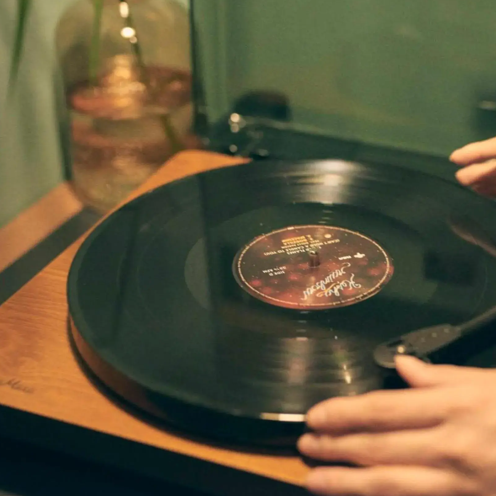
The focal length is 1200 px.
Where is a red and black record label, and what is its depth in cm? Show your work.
Location: (312, 268)
Opposite edges: (233, 268), (392, 266)
Span in the image = √((392 - 233)² + (268 - 266)²) = 159 px
Real span ≈ 10.0 cm
Depth = focal length × real span / span in the image = 1200 × 10.0 / 159 = 75.5 cm
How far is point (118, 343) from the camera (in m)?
0.660
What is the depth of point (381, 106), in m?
0.974
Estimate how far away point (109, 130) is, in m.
0.937
